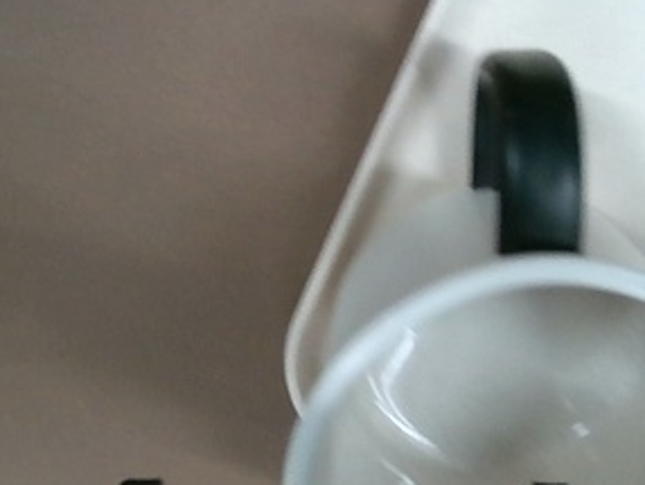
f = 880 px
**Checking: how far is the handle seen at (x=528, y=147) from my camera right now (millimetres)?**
153

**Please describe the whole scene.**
A pale round container with a glossy inside fills the lower right, and a black curved handle stands just above it. They are over a white tray with a raised rim and a rounded corner. The rest of the view is a plain brownish surface, and small dark shapes poke in at the bottom edge.

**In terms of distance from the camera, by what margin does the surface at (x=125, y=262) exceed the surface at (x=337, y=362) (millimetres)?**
92

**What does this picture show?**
A blurry close-up looks down on a pale, shiny round container beside a black handle, with a white tray on a brown surface.

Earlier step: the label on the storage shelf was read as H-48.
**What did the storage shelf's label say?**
H-48

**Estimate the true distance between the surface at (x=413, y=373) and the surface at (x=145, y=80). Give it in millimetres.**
107

